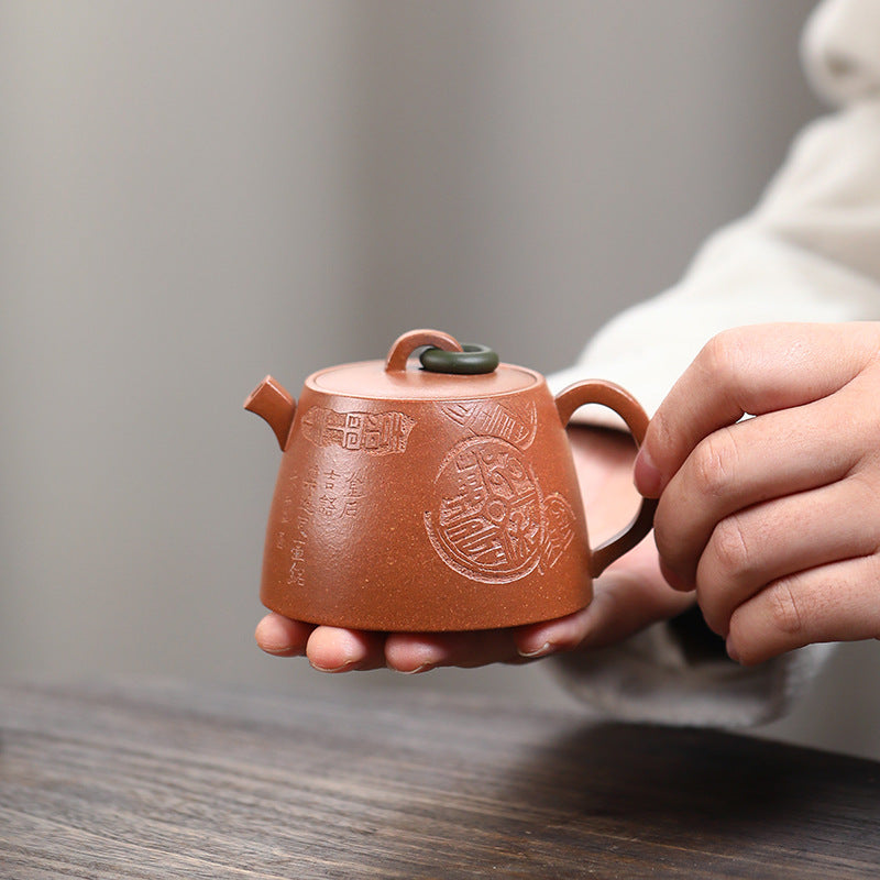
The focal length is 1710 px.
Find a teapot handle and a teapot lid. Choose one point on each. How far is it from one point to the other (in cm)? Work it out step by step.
Teapot handle: at (637, 430), depth ≈ 45.9 cm
Teapot lid: at (433, 374), depth ≈ 44.8 cm
Difference in the image plane ≈ 5.6 cm
Depth difference = 45.9 − 44.8 = 1.1 cm
Straight-line distance = √(difference in the image plane² + depth difference²) = √(5.6² + 1.1²) = 5.7 cm
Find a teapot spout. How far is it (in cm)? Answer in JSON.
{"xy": [273, 407], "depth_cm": 45.2}
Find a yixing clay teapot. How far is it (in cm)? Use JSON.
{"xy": [432, 492], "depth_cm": 42.5}
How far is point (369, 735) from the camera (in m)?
0.52
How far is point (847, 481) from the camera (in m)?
0.42
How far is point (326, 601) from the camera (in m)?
0.43
